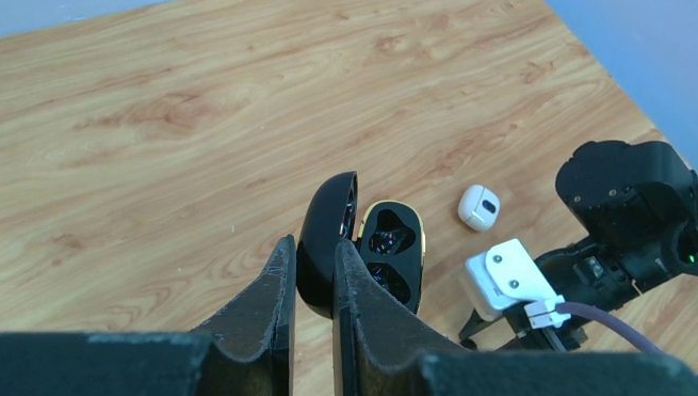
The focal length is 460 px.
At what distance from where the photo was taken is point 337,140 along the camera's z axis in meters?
0.540

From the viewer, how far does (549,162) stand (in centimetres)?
64.3

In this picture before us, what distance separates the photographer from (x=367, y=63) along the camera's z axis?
609mm

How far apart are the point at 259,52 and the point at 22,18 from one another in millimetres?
250

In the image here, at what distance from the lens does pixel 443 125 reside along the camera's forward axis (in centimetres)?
60.7

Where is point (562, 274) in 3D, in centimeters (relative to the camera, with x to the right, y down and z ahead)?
(16.7, 6.0, 37.2)

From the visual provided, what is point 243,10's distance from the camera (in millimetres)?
575

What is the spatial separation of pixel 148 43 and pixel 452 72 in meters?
0.401

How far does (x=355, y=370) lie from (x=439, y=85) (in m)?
0.603

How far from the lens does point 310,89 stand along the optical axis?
55.9cm

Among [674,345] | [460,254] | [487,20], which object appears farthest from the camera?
[487,20]

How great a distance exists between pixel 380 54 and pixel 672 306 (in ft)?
1.622

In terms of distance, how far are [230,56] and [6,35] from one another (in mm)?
232

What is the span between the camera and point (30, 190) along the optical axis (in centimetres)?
40.0

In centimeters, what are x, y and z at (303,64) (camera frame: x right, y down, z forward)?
(-5.8, -16.6, 57.0)

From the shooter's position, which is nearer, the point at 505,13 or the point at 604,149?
the point at 604,149

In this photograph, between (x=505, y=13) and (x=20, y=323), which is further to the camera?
(x=505, y=13)

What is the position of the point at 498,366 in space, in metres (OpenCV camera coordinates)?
(0.011, 0.012, 0.035)

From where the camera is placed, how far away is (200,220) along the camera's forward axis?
44.4 centimetres

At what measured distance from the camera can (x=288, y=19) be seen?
59.5cm

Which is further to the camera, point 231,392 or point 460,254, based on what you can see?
point 460,254

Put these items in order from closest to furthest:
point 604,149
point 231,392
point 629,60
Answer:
point 231,392 < point 604,149 < point 629,60

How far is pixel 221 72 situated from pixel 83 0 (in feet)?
0.527
